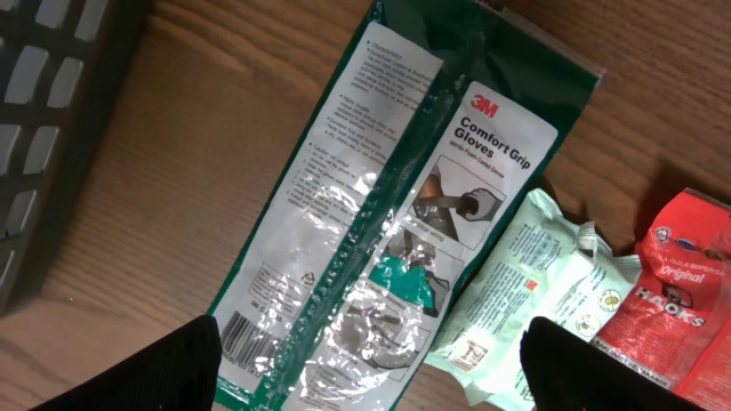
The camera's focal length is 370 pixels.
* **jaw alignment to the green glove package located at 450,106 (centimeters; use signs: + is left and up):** -5, +3
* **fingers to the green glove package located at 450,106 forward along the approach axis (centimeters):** 14
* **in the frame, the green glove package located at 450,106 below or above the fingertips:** above
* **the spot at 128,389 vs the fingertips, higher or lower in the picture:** lower
